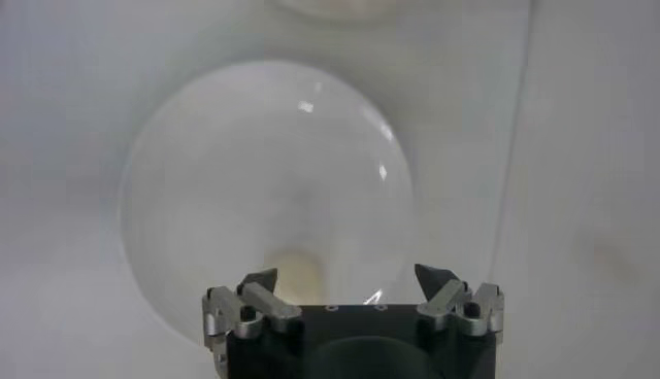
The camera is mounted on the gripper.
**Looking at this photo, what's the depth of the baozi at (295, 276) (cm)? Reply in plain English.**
In camera coordinates, the baozi at (295, 276) has a depth of 38.8 centimeters.

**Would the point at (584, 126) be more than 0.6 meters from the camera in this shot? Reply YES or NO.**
NO

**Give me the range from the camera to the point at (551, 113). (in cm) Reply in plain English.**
The camera is separated from the point at (551, 113) by 44.6 centimeters.

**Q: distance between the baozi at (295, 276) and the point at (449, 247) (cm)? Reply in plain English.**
The distance separating the baozi at (295, 276) and the point at (449, 247) is roughly 21.6 centimeters.

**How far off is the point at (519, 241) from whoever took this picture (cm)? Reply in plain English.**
The distance between the lens and the point at (519, 241) is 46.5 centimeters.

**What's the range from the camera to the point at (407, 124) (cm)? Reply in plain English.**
The z-distance from the camera to the point at (407, 124) is 42.9 centimeters.

